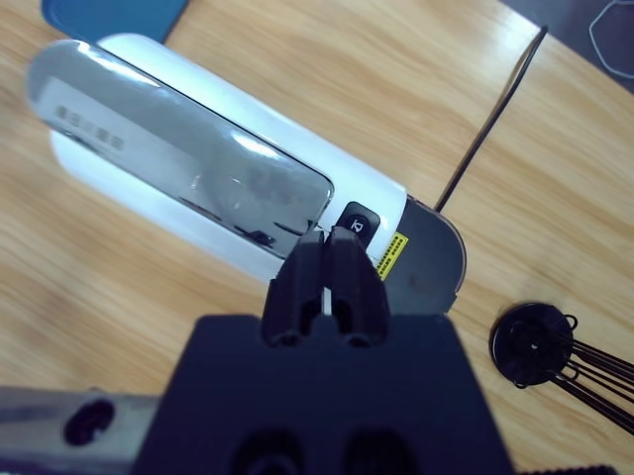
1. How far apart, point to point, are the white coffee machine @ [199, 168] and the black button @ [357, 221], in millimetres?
Close to 85 millimetres.
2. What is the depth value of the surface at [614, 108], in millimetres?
That's 371 millimetres.
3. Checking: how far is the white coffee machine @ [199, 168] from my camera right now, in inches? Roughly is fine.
6 inches or so.
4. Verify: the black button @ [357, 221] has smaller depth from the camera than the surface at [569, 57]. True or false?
True.
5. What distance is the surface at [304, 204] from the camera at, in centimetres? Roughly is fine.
Its depth is about 15 centimetres.
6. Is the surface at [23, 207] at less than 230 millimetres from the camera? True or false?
False.
